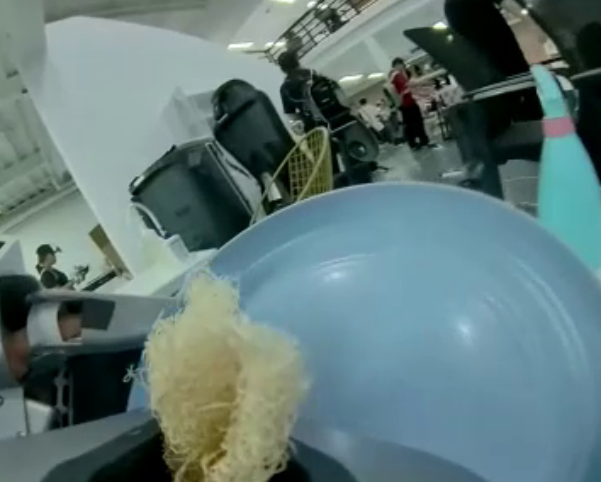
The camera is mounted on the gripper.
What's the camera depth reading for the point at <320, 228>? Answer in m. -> 0.19 m.
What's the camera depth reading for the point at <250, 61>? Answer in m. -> 3.69 m.
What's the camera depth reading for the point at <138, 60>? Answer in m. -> 2.36 m.
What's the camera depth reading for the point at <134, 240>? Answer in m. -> 1.50 m.
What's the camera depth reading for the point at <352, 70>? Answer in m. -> 5.45 m.
